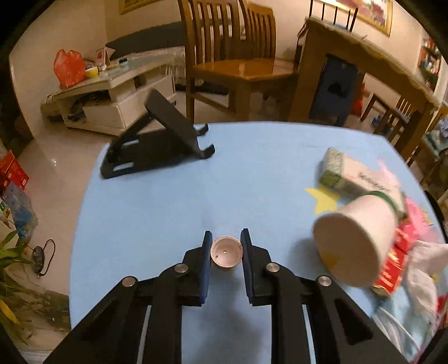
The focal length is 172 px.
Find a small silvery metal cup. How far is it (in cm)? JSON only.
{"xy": [225, 253], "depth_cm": 10.7}
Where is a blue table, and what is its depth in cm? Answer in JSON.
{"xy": [168, 201], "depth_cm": 17.3}
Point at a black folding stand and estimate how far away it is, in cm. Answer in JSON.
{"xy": [157, 143], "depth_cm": 20.8}
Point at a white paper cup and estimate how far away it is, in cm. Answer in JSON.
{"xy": [355, 238], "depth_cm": 9.2}
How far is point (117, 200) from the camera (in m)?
0.171
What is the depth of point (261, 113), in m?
1.203
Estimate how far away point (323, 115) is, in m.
1.333
